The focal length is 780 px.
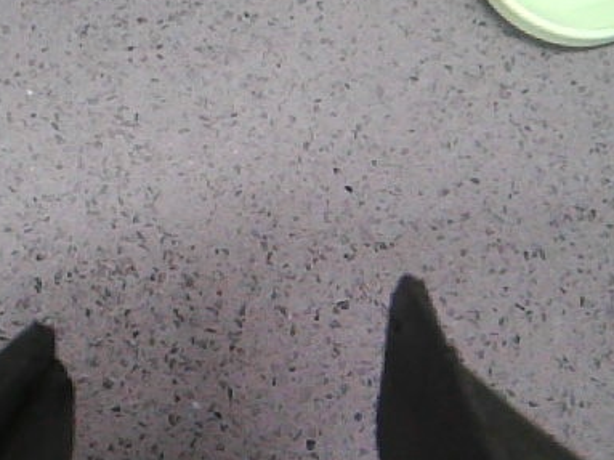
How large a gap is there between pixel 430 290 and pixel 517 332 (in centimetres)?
2.8

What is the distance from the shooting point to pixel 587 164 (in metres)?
0.264

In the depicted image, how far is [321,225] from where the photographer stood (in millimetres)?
244

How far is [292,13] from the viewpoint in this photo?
10.44 inches

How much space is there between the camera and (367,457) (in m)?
0.226

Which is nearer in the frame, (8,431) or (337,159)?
(8,431)

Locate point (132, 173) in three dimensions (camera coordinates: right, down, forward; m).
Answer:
(-0.054, -0.017, 0.239)

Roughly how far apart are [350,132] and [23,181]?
4.09 inches

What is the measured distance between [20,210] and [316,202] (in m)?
0.090

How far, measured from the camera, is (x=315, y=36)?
26.4 cm

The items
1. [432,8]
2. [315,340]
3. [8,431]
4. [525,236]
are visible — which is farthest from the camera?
[432,8]

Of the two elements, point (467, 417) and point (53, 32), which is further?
point (53, 32)

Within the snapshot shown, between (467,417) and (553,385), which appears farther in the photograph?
(553,385)

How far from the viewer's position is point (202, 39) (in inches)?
10.12

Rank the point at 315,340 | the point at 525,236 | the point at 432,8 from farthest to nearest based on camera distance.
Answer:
the point at 432,8, the point at 525,236, the point at 315,340

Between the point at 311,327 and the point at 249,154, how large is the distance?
5.8cm

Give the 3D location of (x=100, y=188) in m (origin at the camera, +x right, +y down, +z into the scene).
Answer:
(-0.063, -0.013, 0.236)

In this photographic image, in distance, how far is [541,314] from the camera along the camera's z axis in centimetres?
24.6

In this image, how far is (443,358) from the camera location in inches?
4.11

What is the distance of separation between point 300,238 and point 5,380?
15.3cm

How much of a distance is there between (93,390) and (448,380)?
0.143m

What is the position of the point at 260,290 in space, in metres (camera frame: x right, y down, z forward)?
(-0.014, 0.018, 0.235)

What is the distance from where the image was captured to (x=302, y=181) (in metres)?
0.248
